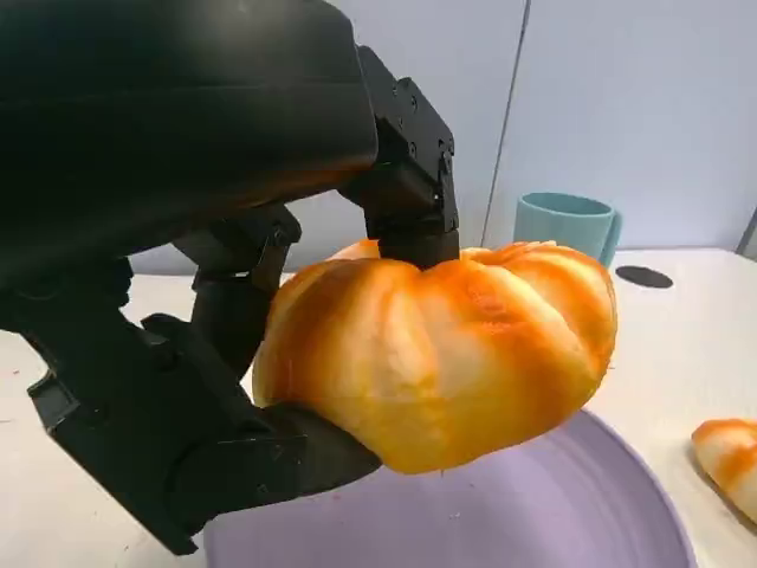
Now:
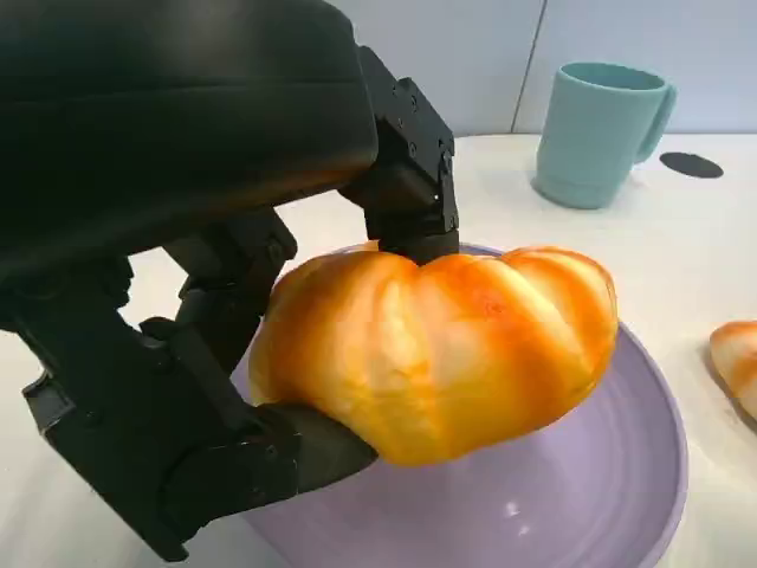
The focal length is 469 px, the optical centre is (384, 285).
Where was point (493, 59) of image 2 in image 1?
[460, 191]
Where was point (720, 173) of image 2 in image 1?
[671, 284]
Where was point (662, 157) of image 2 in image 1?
[618, 271]
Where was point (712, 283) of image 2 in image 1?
[684, 384]
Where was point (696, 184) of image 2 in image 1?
[652, 293]
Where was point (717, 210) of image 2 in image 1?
[675, 316]
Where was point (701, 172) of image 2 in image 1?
[654, 283]
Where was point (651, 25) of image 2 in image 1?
[591, 162]
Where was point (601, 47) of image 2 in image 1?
[552, 180]
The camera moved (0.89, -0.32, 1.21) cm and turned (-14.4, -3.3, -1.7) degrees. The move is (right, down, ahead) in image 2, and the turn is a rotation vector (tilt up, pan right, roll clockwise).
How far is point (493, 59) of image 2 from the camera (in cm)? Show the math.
In image 1: (460, 191)
Lens distortion: small
Corrected for the turn = (460, 191) rotated by (14.4, 3.3, 1.7) degrees = (501, 60)
Parallax in x = 501 - 493 = 8 px, too small to triangulate
Depth by eye: about 41.4 cm
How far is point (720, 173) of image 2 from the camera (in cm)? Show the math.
In image 1: (671, 284)
Lens distortion: small
Corrected for the turn = (671, 284) rotated by (14.4, 3.3, 1.7) degrees = (721, 171)
Parallax in y = 171 - 173 = -2 px, too small to triangulate
Depth by eye: about 43.7 cm
